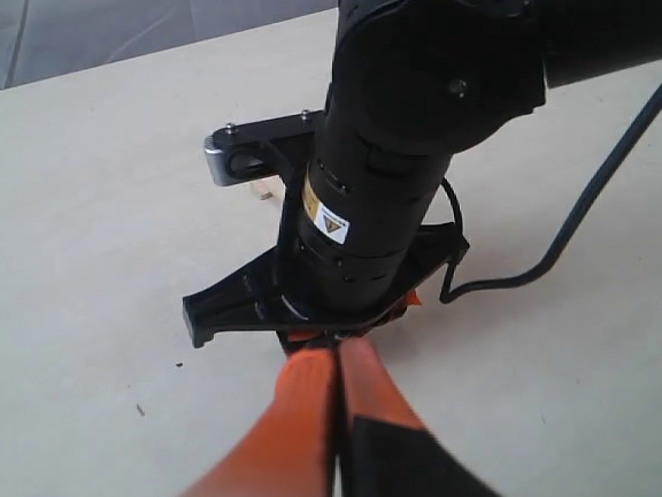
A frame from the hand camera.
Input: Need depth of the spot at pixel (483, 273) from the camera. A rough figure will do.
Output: Around 44 cm.
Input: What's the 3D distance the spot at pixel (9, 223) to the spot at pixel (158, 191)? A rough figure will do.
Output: Around 11 cm.
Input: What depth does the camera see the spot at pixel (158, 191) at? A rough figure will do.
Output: Around 48 cm.
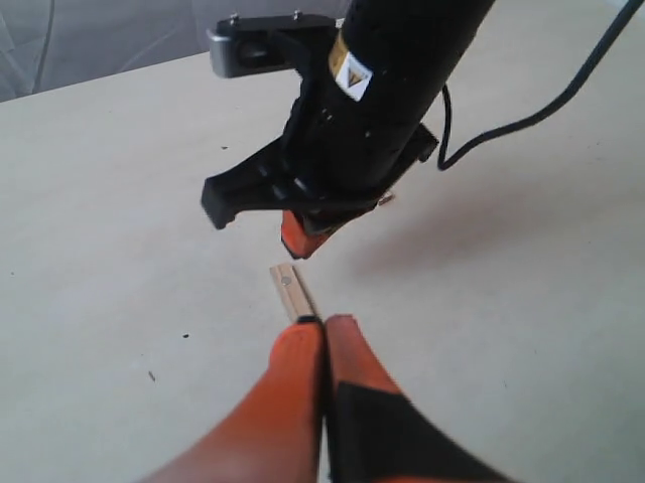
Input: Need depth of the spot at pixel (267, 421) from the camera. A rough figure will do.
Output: Around 7 cm.
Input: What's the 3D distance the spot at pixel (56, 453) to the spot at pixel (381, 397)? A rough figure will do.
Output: Around 31 cm.
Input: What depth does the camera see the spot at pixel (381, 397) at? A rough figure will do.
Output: Around 8 cm.
